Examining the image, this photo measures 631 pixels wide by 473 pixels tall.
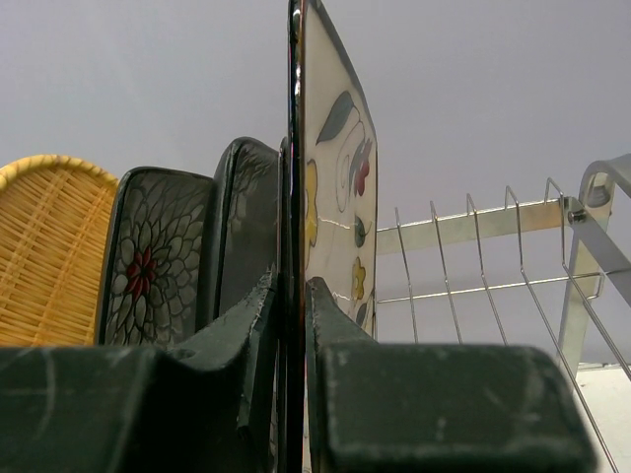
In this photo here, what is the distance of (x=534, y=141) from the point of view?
37.5 cm

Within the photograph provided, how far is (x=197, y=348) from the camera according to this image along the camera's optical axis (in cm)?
7.5

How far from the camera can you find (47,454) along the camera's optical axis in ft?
0.099

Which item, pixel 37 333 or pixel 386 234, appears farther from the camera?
pixel 386 234

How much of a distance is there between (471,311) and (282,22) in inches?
17.08

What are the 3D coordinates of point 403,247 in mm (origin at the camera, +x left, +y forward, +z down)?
(-83, 337, 7)

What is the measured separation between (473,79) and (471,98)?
0.056ft

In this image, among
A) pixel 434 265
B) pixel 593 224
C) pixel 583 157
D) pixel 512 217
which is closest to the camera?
pixel 593 224

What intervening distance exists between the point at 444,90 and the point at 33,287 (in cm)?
36.4

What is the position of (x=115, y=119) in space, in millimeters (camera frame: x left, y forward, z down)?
(205, 409, -128)

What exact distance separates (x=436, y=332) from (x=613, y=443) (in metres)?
0.240

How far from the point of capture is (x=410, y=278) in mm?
517

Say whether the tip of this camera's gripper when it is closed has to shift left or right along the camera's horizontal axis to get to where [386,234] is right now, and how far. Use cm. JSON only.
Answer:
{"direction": "right", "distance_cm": 7.4}

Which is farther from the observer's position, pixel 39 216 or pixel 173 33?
pixel 173 33

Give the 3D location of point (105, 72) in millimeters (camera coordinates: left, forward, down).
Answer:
(200, 378, -166)

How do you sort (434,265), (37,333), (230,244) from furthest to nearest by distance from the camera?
(434,265) → (37,333) → (230,244)

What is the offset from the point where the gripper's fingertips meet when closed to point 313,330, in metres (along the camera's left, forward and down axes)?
(-0.006, -0.060, 0.004)

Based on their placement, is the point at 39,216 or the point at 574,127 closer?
the point at 39,216

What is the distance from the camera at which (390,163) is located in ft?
1.331

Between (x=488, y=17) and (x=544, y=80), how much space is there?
0.079 metres

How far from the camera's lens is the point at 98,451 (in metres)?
0.030

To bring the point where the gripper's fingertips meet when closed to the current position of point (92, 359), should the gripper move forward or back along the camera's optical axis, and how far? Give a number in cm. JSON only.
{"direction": "back", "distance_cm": 11.6}

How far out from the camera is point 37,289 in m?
0.249

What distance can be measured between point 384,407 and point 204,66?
0.394 meters

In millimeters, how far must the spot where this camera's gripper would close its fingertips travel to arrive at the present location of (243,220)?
37

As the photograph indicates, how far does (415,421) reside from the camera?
30mm

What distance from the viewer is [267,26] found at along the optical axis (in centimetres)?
33.9
